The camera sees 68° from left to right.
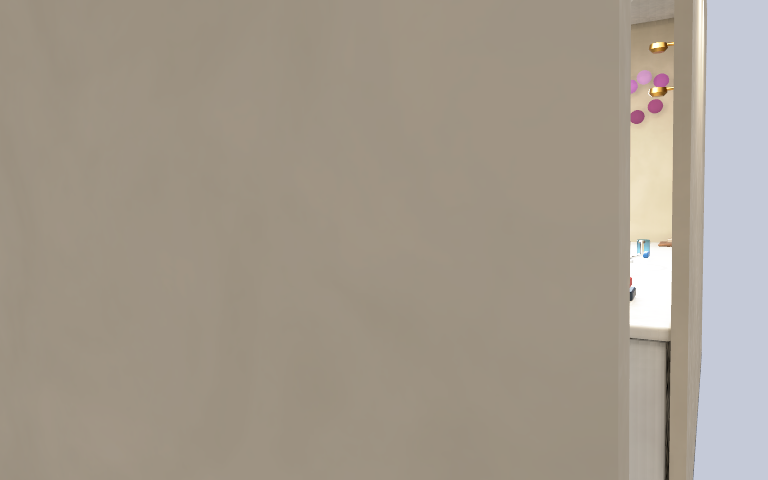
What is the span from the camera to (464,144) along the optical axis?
50.1 centimetres

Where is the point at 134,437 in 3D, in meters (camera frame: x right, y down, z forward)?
(-0.346, 0.274, 0.787)

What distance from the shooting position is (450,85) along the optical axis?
0.502 m

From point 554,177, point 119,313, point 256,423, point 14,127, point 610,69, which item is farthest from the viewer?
point 14,127

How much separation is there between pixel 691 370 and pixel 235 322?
6.862 ft

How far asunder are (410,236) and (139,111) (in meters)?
0.407

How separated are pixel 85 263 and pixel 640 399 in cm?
190.4

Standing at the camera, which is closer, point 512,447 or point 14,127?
point 512,447

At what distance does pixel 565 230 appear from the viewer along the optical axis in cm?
46.5

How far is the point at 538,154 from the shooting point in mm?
470

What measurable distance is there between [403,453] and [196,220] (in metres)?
0.359

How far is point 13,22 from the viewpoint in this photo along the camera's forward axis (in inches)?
32.72

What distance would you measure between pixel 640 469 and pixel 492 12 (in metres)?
2.067

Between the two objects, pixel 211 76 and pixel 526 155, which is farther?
pixel 211 76

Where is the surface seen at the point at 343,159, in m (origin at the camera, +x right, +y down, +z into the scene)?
(-0.040, -0.080, 0.567)

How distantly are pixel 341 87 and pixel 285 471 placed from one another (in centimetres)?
43.1

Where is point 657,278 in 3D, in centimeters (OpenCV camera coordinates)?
(137.6, 19.4, 285.4)

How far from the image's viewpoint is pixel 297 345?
0.622 m

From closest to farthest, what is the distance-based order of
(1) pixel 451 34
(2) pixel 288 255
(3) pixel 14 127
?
(1) pixel 451 34 → (2) pixel 288 255 → (3) pixel 14 127

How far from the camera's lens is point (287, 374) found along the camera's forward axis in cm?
63.3

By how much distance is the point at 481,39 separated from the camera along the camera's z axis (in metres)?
0.484

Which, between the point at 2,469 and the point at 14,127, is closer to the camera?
the point at 14,127

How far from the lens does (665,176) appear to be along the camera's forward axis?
4.435 m
